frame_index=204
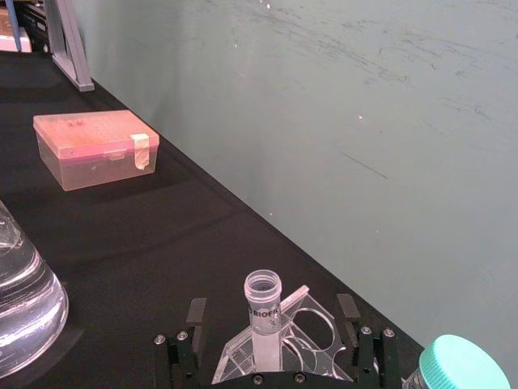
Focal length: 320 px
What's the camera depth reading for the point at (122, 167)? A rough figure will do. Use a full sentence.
Seen from the camera, the point at (122, 167) lies at a depth of 15 in.
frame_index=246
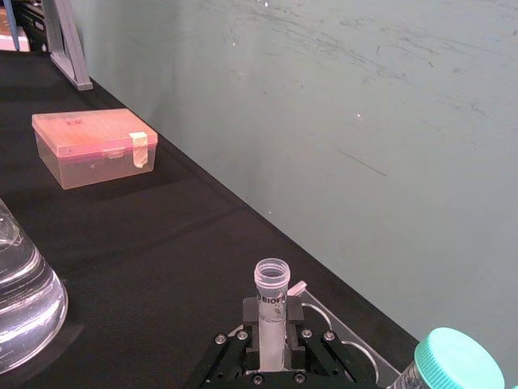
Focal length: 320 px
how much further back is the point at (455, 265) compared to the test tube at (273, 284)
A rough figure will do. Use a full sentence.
The point at (455, 265) is more remote from the camera than the test tube at (273, 284) by 18 in.
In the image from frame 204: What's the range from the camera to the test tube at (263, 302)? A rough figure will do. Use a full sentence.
The depth of the test tube at (263, 302) is 6 in.
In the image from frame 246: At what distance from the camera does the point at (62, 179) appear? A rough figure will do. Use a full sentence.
From the lens, the point at (62, 179) is about 14 in away.
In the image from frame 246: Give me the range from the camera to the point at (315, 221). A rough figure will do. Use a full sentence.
Along the camera's viewing axis, the point at (315, 221) is 32 in out.
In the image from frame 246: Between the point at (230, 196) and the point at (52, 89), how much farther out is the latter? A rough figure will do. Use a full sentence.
From the camera, the point at (52, 89) is more distant than the point at (230, 196) by 5 in.
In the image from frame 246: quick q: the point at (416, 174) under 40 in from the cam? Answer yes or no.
Yes
